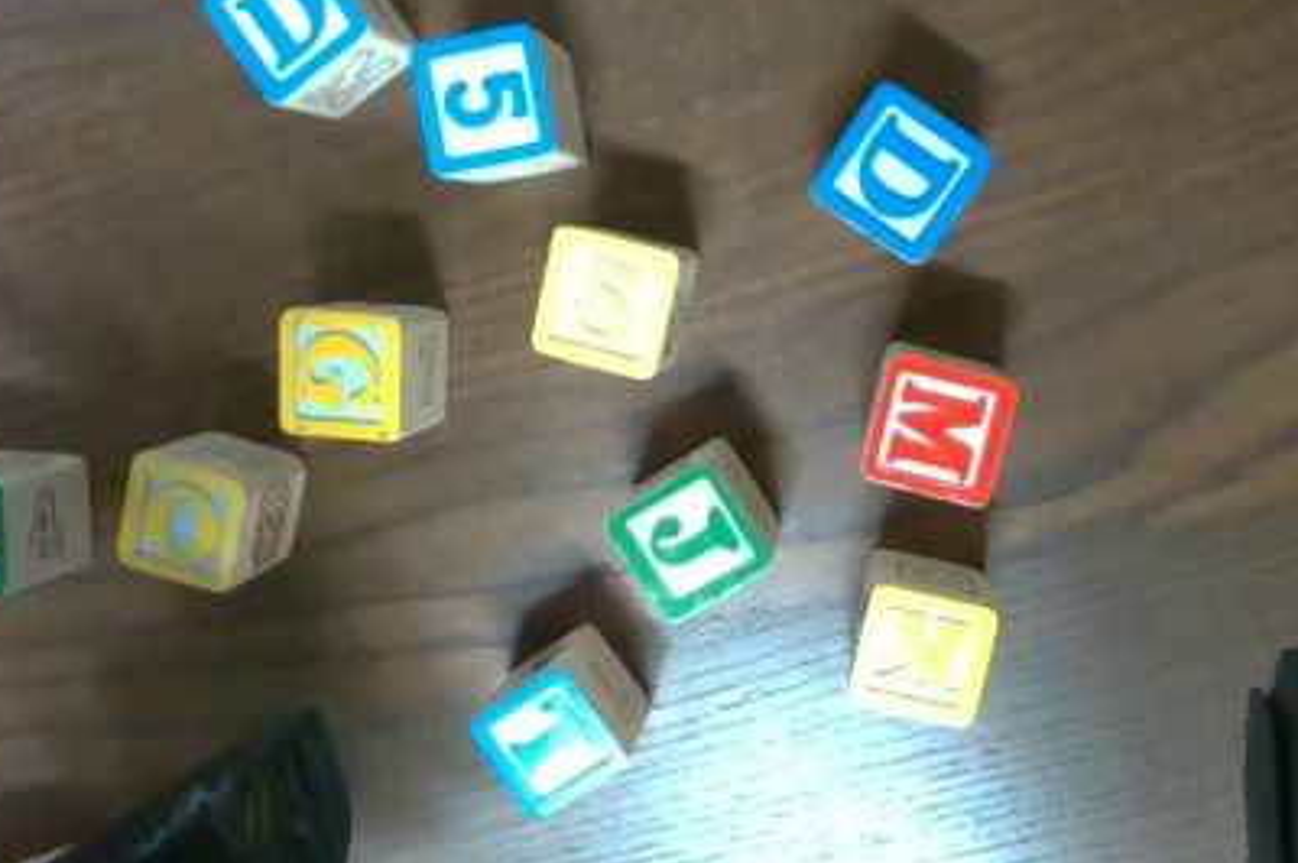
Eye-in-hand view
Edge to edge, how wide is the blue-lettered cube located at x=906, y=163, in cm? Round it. 3 cm or so.
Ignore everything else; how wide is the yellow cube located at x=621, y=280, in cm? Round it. Roughly 3 cm.
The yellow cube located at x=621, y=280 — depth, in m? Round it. Estimated at 0.24 m.
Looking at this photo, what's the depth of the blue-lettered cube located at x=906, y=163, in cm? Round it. The camera is 23 cm from the blue-lettered cube located at x=906, y=163.
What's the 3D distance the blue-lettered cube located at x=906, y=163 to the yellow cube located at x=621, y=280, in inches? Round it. That's roughly 3 in.
